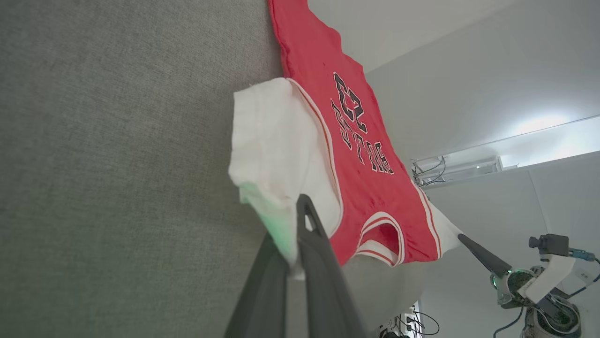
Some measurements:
> Estimate the true distance between pixel (44, 141) and pixel (132, 175).
0.041 m.
> What is the true 3D distance from pixel (187, 176) to pixel (132, 95)?
0.059 m.
> What's the distance from my viewpoint to pixel (132, 175)?
0.130 m.
> I want to know how far pixel (132, 95) is from the camera.
0.135 m.
> Which of pixel (214, 301) and pixel (92, 230) is at the front, depth-wise?
Pixel (92, 230).
> I'd like the distance from the camera to pixel (187, 176).
0.153 m.
